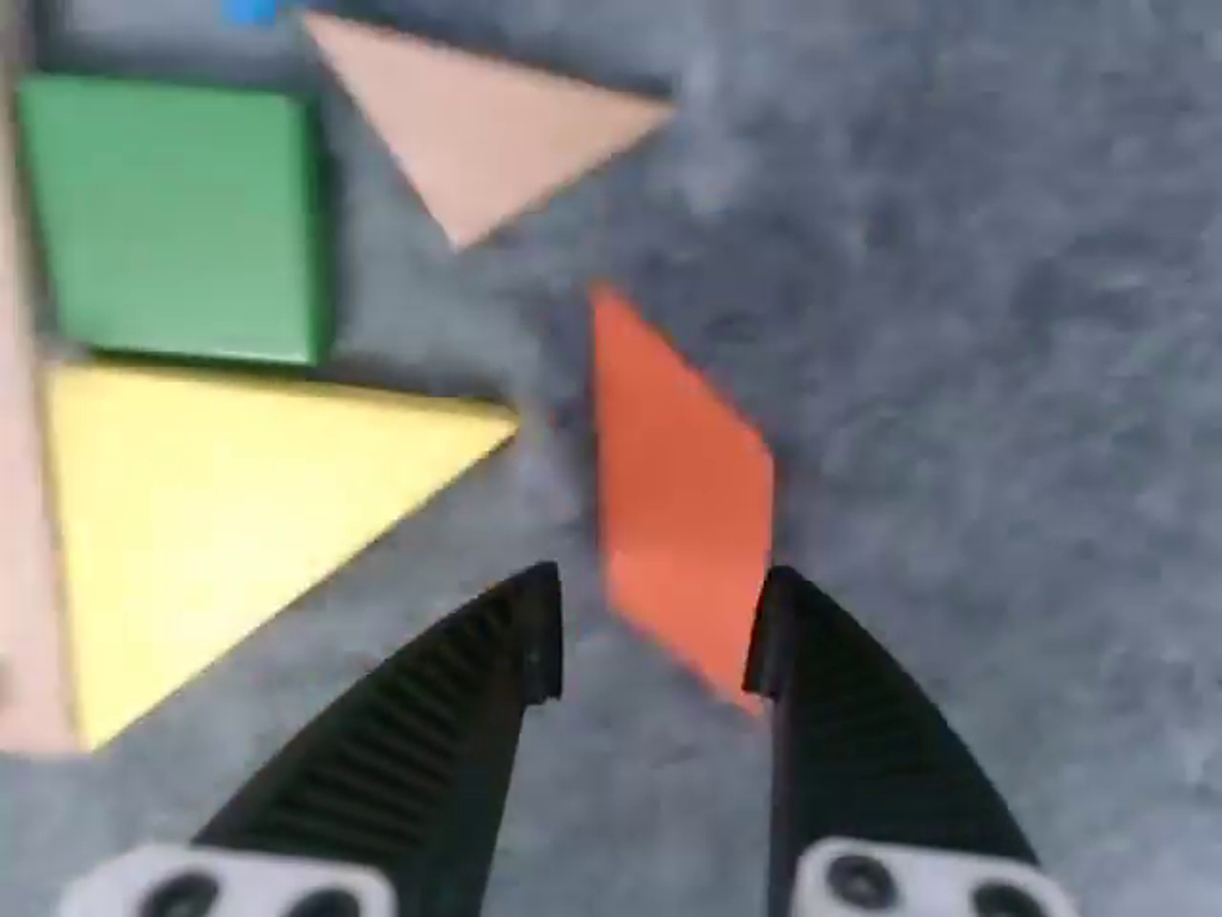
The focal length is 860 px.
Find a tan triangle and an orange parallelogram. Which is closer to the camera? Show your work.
Tan triangle: at (474, 128), depth ~ 11.5 cm
Orange parallelogram: at (682, 493), depth ~ 14.0 cm
Depths: 11.5 < 14.0
Answer: tan triangle
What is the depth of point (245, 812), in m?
0.081
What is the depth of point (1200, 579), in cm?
14.8
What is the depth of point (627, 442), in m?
0.137
